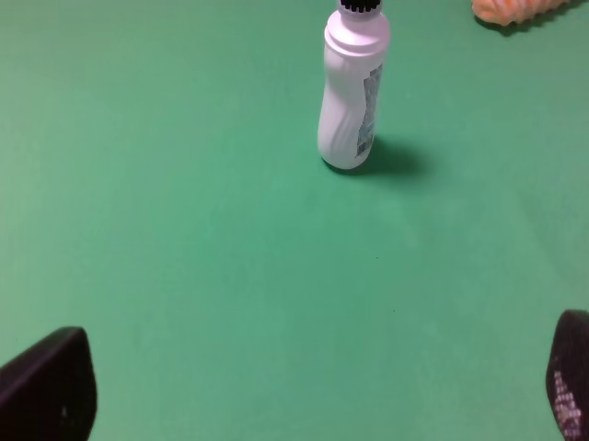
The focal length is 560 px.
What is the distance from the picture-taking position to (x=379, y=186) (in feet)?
1.399

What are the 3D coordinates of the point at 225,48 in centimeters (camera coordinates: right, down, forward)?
(-6.1, -15.2, 50.4)

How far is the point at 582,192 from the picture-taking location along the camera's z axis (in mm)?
426

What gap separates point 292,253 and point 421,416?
5.30 inches

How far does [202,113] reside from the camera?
46.3 centimetres

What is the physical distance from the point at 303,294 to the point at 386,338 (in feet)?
0.203

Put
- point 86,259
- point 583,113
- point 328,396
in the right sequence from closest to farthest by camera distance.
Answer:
1. point 328,396
2. point 86,259
3. point 583,113

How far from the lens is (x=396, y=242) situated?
401 mm

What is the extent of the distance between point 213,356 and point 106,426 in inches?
2.87

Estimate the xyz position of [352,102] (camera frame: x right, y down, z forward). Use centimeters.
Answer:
(3.9, -7.6, 37.0)

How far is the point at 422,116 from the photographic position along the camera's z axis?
0.465 m

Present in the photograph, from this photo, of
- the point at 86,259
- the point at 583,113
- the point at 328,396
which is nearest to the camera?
the point at 328,396

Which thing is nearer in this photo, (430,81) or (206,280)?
(206,280)

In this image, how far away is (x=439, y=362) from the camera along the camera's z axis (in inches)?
13.97

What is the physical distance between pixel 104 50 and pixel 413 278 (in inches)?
13.14

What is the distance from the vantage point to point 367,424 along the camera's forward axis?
334 mm

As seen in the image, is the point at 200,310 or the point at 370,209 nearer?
the point at 200,310

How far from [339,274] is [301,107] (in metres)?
0.156

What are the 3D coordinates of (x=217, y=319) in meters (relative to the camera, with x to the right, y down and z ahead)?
(-0.050, 0.067, 0.368)

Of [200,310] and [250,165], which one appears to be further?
[250,165]

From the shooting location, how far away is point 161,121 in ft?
1.501

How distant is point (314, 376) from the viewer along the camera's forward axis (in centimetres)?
34.9

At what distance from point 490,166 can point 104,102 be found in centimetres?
31.6
